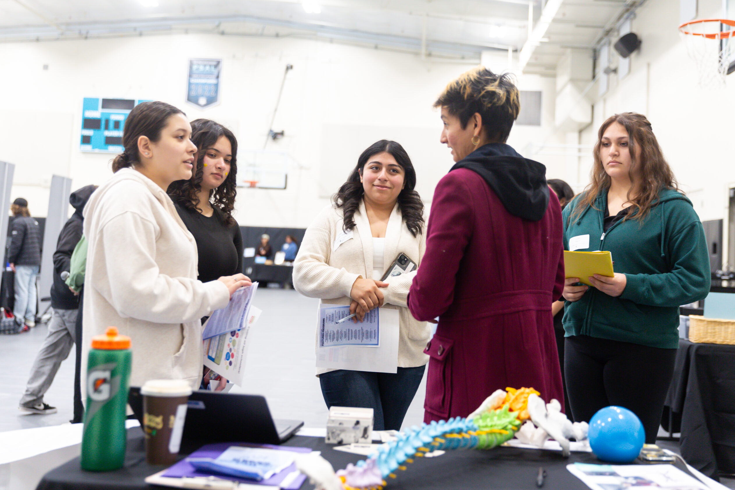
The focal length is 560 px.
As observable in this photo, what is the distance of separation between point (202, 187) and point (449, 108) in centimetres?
101

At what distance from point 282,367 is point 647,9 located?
865 cm

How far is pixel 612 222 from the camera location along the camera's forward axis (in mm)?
1856

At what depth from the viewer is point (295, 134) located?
13.9m

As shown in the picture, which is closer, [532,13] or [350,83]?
[532,13]

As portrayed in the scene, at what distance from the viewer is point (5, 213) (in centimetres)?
619

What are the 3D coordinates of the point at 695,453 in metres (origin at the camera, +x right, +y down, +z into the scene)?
(1.59, 1.01, 2.70)

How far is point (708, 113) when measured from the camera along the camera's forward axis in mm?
7342

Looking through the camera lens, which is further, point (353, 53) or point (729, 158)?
point (353, 53)

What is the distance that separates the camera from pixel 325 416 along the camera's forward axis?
3423mm

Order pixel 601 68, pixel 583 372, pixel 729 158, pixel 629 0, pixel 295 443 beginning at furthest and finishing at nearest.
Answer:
pixel 601 68
pixel 629 0
pixel 729 158
pixel 583 372
pixel 295 443

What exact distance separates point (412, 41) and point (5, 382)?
12.0 meters

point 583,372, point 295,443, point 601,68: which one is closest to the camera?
point 295,443

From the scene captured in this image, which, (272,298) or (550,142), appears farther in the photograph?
(550,142)

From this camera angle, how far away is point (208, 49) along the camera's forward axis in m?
13.9

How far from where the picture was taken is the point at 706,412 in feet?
8.96

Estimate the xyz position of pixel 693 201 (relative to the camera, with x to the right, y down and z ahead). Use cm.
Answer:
(468, -62, 799)

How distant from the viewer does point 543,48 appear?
12419 mm

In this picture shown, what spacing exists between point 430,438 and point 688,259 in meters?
1.26

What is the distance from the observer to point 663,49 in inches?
344

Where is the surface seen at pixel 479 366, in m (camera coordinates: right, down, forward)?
(0.25, 0.27, 1.24)

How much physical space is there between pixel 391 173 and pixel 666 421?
266 centimetres

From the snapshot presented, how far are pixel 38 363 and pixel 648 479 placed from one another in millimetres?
3595
